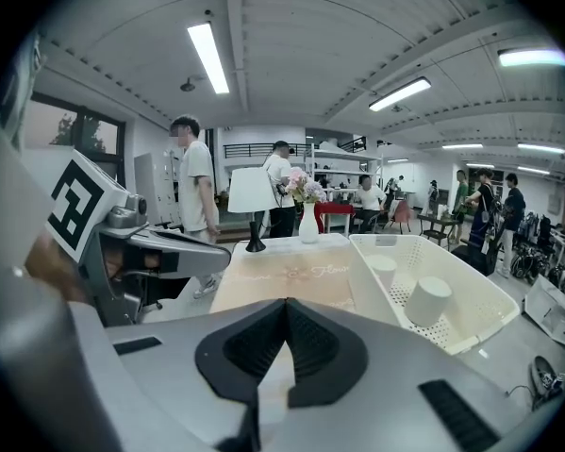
**Question:** What's the camera's distance to the surface at <266, 111>?
**Answer:** The range from the camera to the surface at <266, 111> is 2.9 m.

**Question:** Could you check which is nearer to the camera, the surface at <394, 126> or the surface at <369, 307>?
**Answer:** Measured from the camera, the closer of the surface at <394, 126> and the surface at <369, 307> is the surface at <369, 307>.

**Question:** Depth estimate for the surface at <400, 226>, please.
**Answer:** Looking through the camera, the surface at <400, 226> is about 2.9 m away.

